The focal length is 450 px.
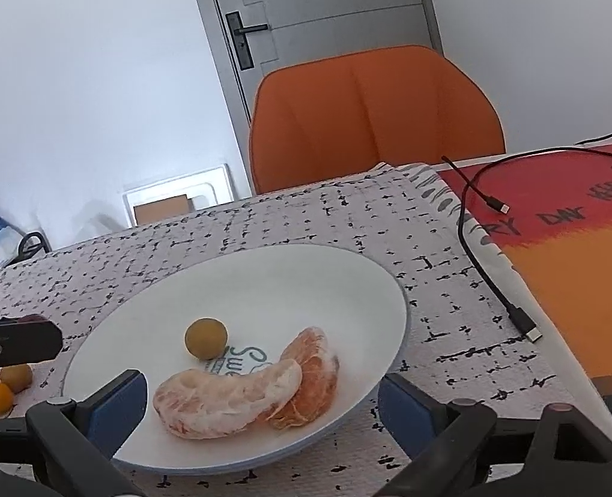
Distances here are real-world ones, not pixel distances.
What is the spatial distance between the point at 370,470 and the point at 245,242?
295mm

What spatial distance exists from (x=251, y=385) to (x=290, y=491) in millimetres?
56

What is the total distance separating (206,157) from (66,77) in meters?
0.703

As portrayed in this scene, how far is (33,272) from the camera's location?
0.541m

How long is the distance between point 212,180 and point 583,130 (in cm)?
136.8

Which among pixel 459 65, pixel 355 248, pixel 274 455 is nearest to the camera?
pixel 274 455

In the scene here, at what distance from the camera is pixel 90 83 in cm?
160.0

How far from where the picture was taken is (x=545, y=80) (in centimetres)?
98.4

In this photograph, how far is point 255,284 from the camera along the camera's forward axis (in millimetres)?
324

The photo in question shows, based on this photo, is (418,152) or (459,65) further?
(459,65)

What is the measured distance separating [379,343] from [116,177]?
1.795 meters

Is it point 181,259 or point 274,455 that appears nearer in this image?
point 274,455

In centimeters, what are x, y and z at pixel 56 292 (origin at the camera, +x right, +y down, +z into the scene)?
(-28.4, 4.8, 45.3)

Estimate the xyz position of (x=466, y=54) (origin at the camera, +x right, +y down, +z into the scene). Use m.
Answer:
(0.583, -0.688, 1.420)

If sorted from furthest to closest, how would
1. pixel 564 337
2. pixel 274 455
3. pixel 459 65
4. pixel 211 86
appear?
1. pixel 211 86
2. pixel 459 65
3. pixel 564 337
4. pixel 274 455

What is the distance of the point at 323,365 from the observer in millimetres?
224

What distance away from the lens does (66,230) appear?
6.077 ft

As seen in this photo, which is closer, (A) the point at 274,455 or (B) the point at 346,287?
(A) the point at 274,455

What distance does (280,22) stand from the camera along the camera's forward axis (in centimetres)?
155.8

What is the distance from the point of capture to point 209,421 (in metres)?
0.198

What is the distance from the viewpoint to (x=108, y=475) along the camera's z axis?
0.059m

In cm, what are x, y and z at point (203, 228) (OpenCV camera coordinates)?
(-11.9, -2.3, 51.7)

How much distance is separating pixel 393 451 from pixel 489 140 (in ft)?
2.306
